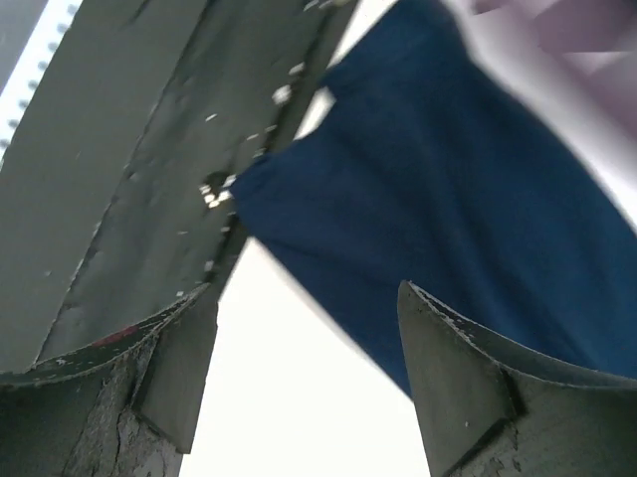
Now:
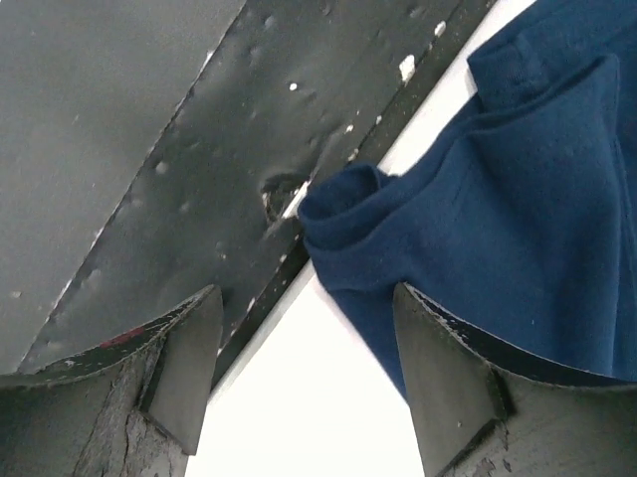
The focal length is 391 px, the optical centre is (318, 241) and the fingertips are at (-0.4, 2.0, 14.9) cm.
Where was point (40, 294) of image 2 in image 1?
[61, 272]
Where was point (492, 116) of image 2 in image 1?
[348, 112]
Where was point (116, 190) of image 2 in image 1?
[107, 194]
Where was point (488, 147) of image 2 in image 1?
[349, 131]
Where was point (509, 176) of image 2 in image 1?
[366, 146]
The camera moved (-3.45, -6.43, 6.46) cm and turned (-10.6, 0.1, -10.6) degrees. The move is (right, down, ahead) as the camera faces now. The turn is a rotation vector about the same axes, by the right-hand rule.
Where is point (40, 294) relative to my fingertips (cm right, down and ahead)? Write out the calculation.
In image 1: (61, 272)
Lens distortion: small
With the camera's turn undone = (61, 272) rotated by (10.6, -0.1, 10.6) degrees = (62, 151)
Shift in y = 151 - 294 = -143 px
Pixels from centre = 151 - 241 = -90 px
Depth = (focal length × move down - pixels from centre × move ahead) / shift = (391 × (-6.43) - (-90) × 6.46) / (-143) = (-2514.13 - (-581.4)) / (-143) = -1932.73 / (-143) = 13.5 cm
Right of the camera = (x - centre x) × depth / focal length = (40 - 318) × 13.5 / 391 = -9.6 cm
Down from the camera = (y - centre y) × depth / focal length = (294 - 241) × 13.5 / 391 = 1.8 cm
Offset = (right, down, depth) - fingertips = (-9.6, 1.8, 13.5) - (-0.4, 2.0, 14.9) = (-9.2, -0.2, -1.4) cm
Between the fingers? no
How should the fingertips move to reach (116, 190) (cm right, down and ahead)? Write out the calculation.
In image 1: (107, 194)
Lens distortion: small
With the camera's turn undone = (107, 194) rotated by (10.6, -0.1, 10.6) degrees = (115, 77)
Shift in y = 77 - 190 = -113 px
Pixels from centre = 77 - 241 = -164 px
Depth = (focal length × move down - pixels from centre × move ahead) / shift = (391 × (-6.43) - (-164) × 6.46) / (-113) = (-2514.13 - (-1059.44)) / (-113) = -1454.69 / (-113) = 12.9 cm
Right of the camera = (x - centre x) × depth / focal length = (116 - 318) × 12.9 / 391 = -6.7 cm
Down from the camera = (y - centre y) × depth / focal length = (190 - 241) × 12.9 / 391 = -1.7 cm
Offset = (right, down, depth) - fingertips = (-6.7, -1.7, 12.9) - (-0.4, 2.0, 14.9) = (-6.3, -3.7, -2.0) cm
Between the fingers? no
